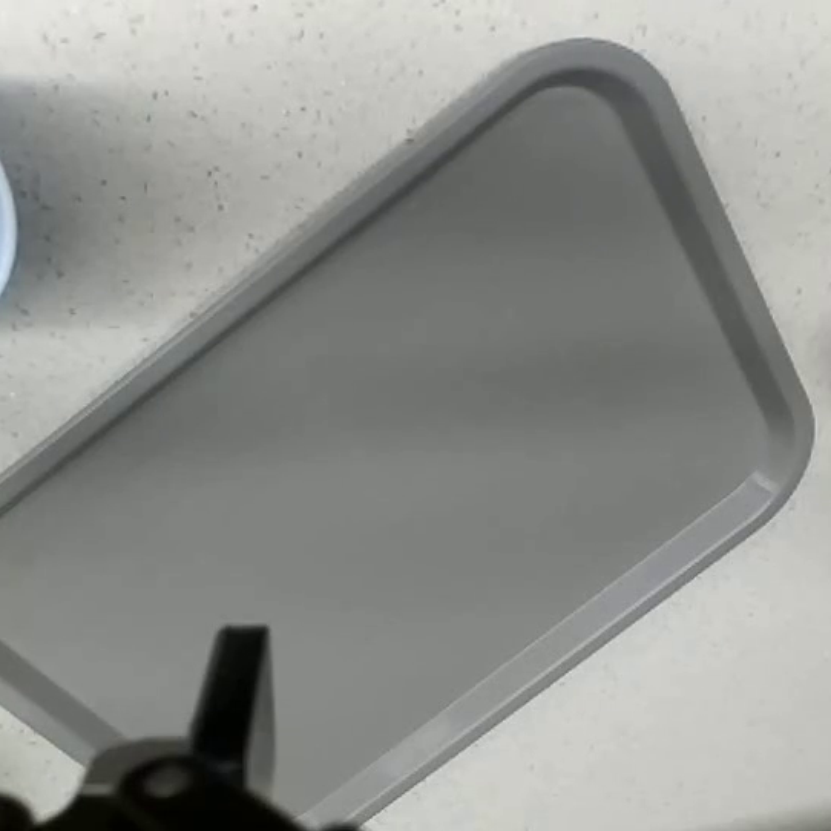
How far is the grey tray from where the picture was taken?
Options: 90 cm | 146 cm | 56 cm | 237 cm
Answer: 56 cm
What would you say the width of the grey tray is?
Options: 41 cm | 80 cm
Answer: 41 cm
